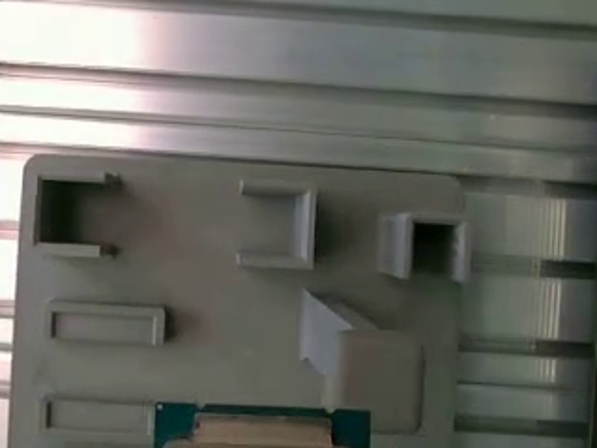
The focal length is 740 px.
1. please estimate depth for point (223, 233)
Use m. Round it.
0.36 m
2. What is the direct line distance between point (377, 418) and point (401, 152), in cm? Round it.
18 cm
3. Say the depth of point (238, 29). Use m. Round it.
0.37 m
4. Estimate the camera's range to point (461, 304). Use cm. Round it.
38 cm
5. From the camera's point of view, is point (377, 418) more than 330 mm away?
no
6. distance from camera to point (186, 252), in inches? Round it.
14 in
